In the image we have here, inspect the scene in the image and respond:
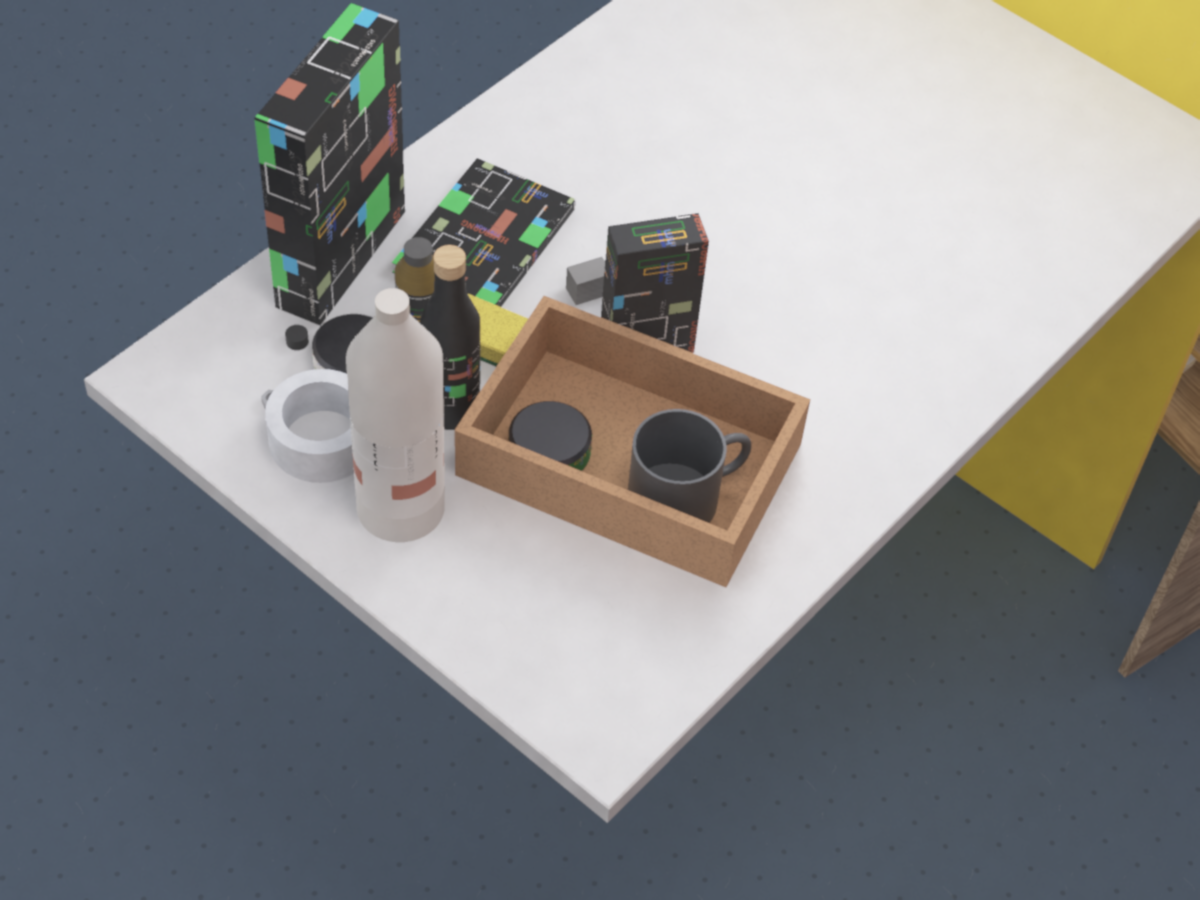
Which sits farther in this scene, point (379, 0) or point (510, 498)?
point (379, 0)

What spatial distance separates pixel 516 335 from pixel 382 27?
1.132 feet

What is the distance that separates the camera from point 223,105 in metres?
3.639

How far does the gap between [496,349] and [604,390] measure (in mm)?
121

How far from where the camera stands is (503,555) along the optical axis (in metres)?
2.055

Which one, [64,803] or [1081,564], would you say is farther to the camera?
[1081,564]

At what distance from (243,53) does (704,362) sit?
1.871 m

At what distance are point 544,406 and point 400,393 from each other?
0.278 m

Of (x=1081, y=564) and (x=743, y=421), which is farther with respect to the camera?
(x=1081, y=564)

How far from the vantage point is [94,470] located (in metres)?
3.150

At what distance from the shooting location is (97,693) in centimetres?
291.8

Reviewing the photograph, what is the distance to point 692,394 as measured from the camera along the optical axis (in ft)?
7.077

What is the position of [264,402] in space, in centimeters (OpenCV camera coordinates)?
(-34.5, -4.9, 214.2)

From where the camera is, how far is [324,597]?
119.44 inches

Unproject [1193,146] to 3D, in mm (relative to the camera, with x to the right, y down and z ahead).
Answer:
(701, -359, 2458)

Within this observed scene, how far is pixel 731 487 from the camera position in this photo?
2116mm

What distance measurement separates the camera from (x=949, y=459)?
7.073 feet
